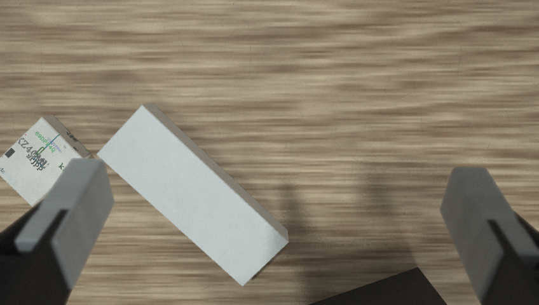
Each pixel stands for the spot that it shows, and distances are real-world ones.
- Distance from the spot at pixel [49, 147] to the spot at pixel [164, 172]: 87 millimeters
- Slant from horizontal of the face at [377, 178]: 0°
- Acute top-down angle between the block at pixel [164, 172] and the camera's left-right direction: 44°
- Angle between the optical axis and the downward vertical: 10°
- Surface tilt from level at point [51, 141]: 0°
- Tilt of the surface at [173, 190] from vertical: 90°
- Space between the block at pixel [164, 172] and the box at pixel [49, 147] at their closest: 14 millimeters
